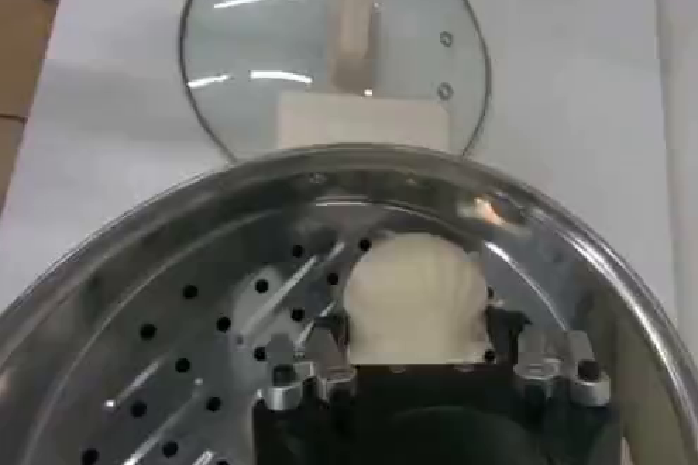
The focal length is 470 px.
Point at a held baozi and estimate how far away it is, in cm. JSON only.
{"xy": [416, 296], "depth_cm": 18.6}
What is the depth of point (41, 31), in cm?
103.5
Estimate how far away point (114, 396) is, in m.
0.204
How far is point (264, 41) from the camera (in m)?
0.423
